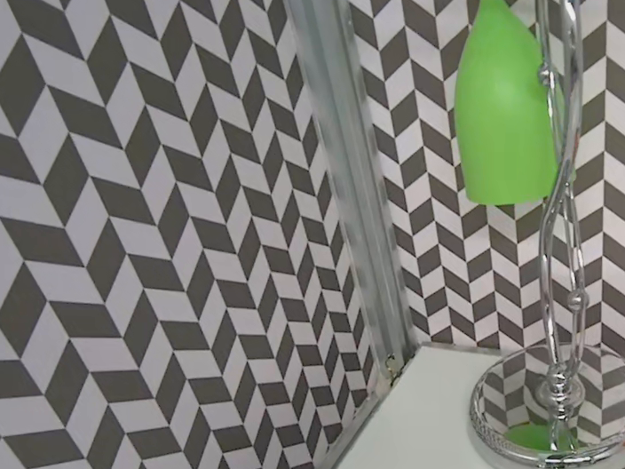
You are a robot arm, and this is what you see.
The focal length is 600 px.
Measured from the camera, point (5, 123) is 0.333m away.
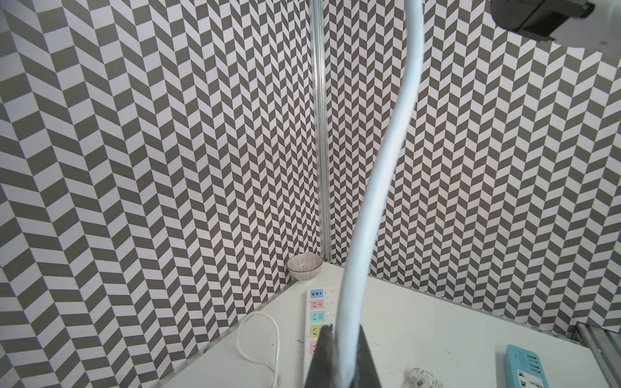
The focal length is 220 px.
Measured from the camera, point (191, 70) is 0.404m away.
